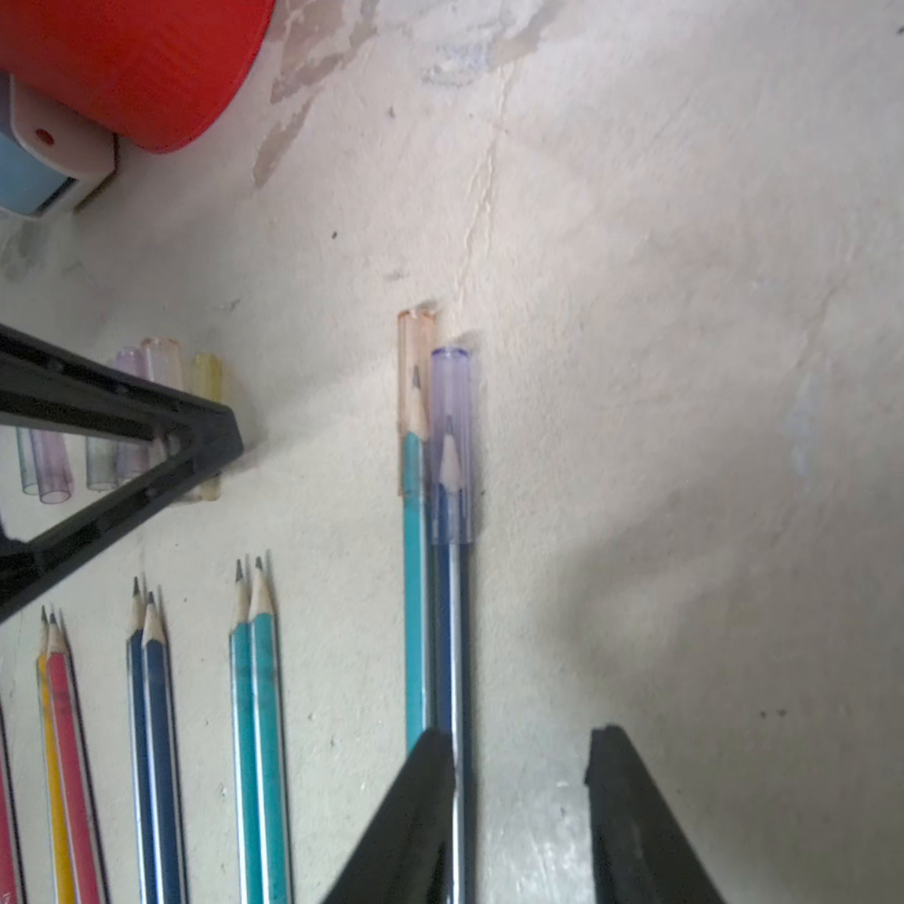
### how far ahead along the gripper direction is the purple cap @ (449,361)
Measure in centimeters. A rough figure will do. Leave out the unit.
8

### I'm aiming for the teal pencil @ (261,609): left or right from here?
left

### To center the gripper on the purple cap @ (449,361), go left or right?
left

### Determine, in the wrist camera frame, whether the TCP must shift up or down to point straight at the purple cap @ (449,361).
up

